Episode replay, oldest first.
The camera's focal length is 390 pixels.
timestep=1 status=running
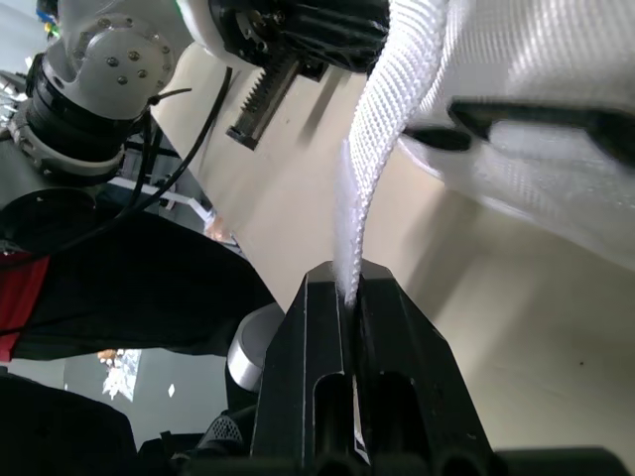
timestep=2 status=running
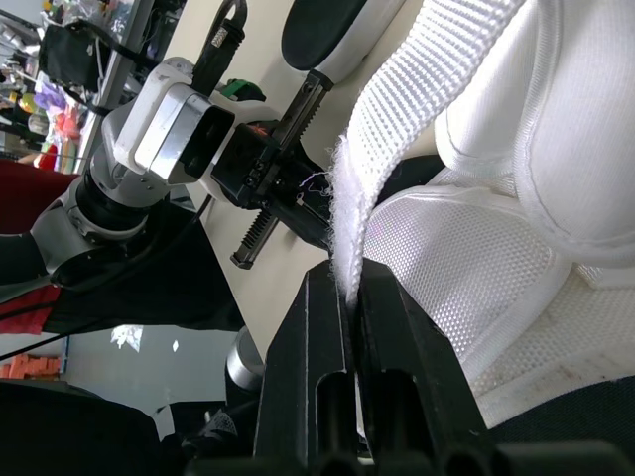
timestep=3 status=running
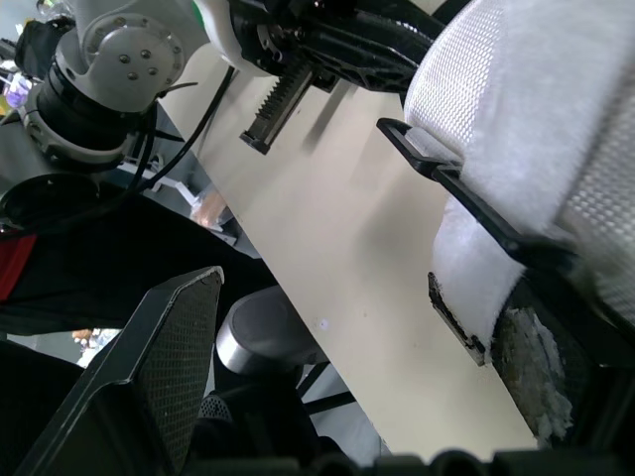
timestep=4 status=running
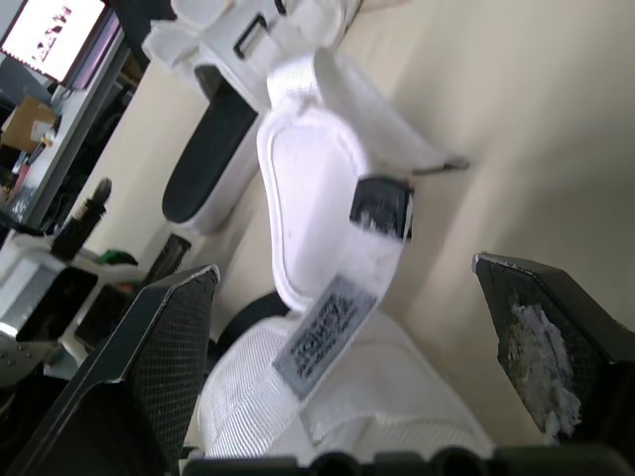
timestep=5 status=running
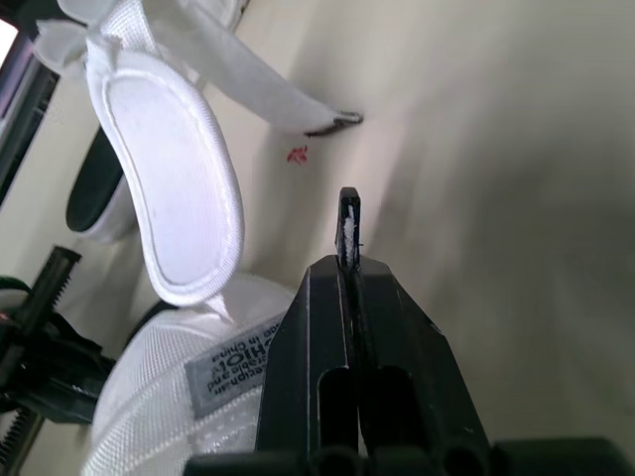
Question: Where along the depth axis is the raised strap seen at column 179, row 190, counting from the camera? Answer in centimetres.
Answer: 12.8 cm

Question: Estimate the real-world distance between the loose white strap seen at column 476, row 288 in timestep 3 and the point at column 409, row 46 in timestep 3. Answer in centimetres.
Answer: 8.8 cm

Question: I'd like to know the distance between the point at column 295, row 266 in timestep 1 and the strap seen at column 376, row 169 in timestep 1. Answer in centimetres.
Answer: 13.1 cm

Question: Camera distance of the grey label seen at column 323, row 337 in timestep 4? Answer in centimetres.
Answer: 11.3 cm

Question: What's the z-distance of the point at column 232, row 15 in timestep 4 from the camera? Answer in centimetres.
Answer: 29.8 cm

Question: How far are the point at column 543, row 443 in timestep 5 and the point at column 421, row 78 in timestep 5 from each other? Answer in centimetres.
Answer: 14.1 cm

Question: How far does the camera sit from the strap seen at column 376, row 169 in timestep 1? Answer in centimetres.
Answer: 7.0 cm

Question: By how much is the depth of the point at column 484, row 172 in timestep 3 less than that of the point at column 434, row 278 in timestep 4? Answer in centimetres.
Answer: 9.9 cm

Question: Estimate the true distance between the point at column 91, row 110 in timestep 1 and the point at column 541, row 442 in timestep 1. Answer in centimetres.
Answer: 25.6 cm

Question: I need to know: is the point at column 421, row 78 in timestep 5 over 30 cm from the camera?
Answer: no

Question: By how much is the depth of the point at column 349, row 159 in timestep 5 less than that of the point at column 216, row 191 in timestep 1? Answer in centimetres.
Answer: 11.0 cm

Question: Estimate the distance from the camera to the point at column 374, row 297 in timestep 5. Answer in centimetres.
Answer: 7.5 cm

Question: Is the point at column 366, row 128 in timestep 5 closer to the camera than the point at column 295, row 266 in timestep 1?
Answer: yes

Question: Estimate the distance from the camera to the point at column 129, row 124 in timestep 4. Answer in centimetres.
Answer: 59.0 cm

